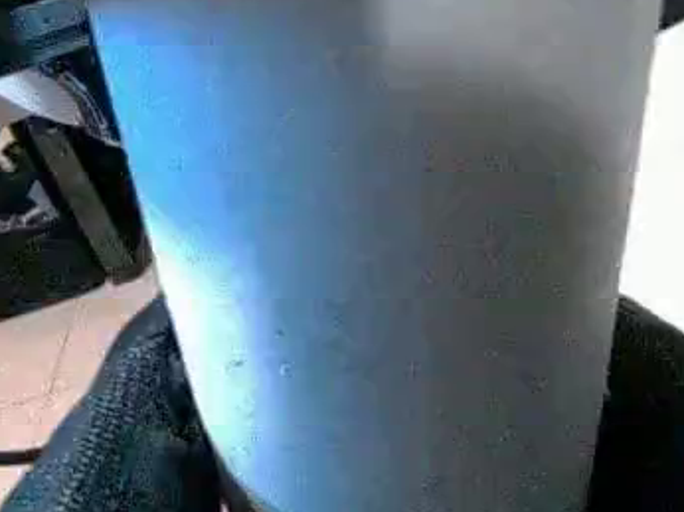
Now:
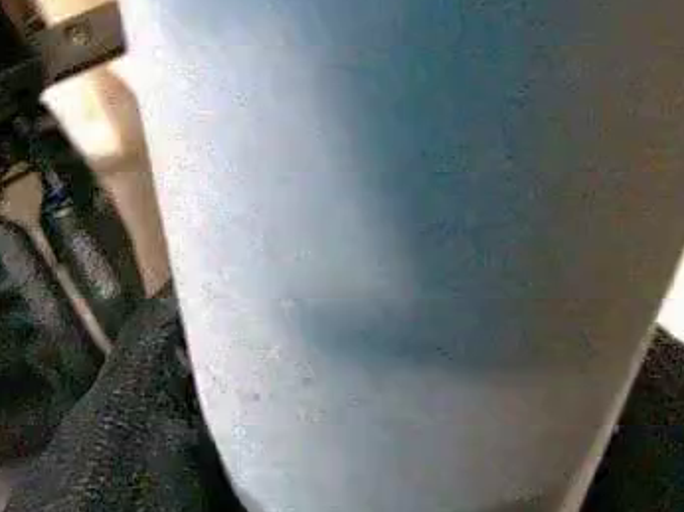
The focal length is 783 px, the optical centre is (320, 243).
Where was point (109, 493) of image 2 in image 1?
on the gripper
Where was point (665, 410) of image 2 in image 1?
on the gripper
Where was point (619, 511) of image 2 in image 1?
on the gripper
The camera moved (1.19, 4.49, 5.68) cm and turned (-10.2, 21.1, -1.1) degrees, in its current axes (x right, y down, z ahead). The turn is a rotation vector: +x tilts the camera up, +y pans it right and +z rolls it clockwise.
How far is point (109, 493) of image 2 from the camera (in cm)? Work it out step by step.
In image 1: it moves with the camera, so can't triangulate
Estimated depth: about 6.7 cm
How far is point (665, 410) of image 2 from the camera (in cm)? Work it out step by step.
In image 1: it moves with the camera, so can't triangulate
Estimated depth: about 7.7 cm
